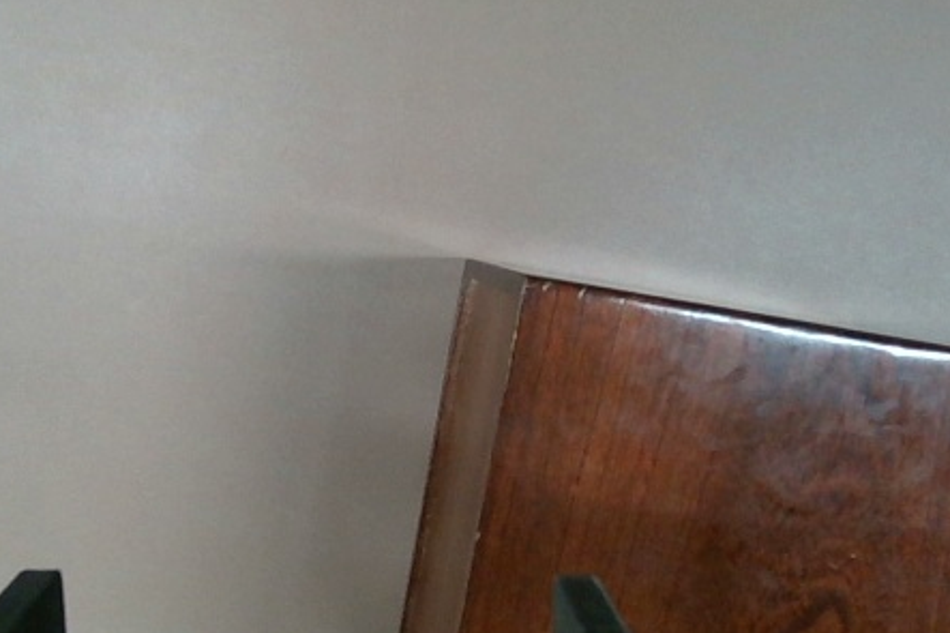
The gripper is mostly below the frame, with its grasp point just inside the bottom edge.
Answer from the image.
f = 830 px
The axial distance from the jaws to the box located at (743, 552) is 18.9 centimetres.
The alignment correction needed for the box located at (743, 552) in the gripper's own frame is 17.6 centimetres right and 6.1 centimetres down.
